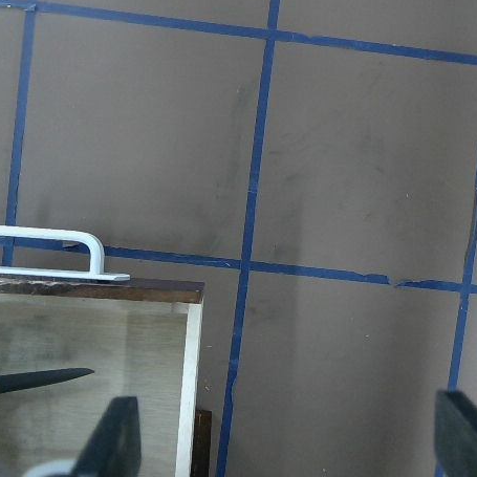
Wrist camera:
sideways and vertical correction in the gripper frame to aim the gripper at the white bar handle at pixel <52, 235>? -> left: 150 mm and up: 35 mm
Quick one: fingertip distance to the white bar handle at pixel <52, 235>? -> 241 mm
